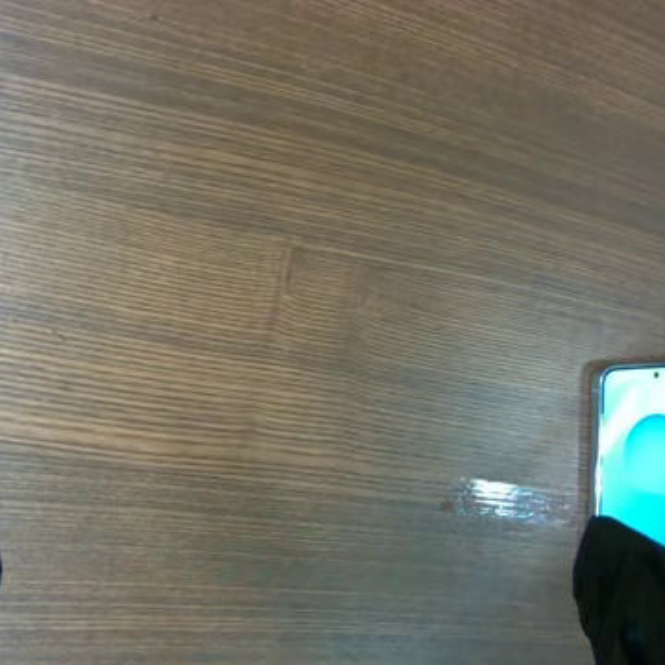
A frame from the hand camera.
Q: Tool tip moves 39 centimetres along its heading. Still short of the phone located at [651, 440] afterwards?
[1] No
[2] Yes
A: 1
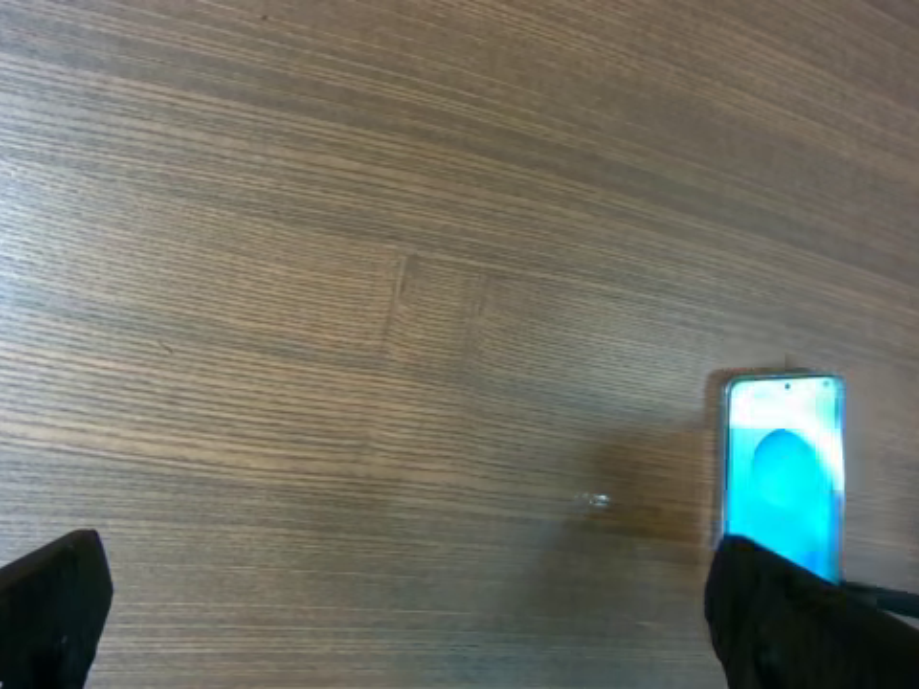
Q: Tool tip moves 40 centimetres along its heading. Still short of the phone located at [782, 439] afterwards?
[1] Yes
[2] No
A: 2
